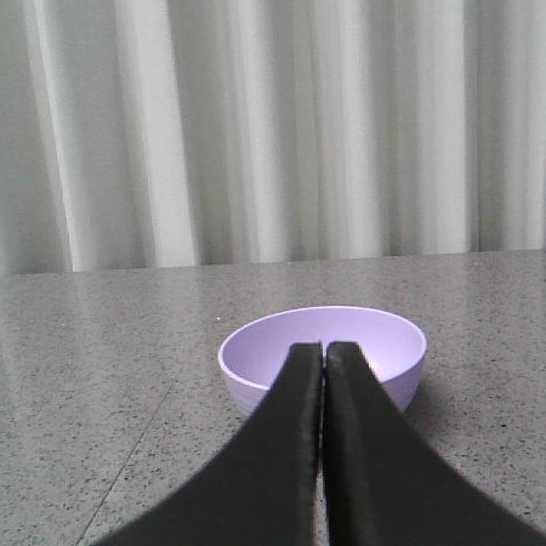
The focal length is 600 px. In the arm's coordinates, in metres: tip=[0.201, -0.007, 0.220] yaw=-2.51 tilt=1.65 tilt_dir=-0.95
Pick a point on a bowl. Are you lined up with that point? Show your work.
Bowl: pixel (357, 328)
Spot straight below the gripper: below the picture
Gap right in the picture ≈ 0.018 m
Gap up in the picture ≈ 0.300 m
Picture right, in the arm's axes = (cos(yaw), sin(yaw)) = (cos(-2.51), sin(-2.51)) = (-0.807, -0.590)
Picture up, in the arm's axes = (-sin(yaw), cos(yaw)) = (0.590, -0.807)
Move = gap right * picture right + gap up * picture up = 0.018 * (-0.807, -0.590) + 0.300 * (0.590, -0.807) = (0.162, -0.253) m
New position = tip + move = (0.201, -0.007) + (0.162, -0.253) = (0.363, -0.260) m
Length of the move = sqrt(0.162^2 + (-0.253)^2) = 0.300 m
Lined up (within 0.02 m)? 0.300 >= 0.02, so no
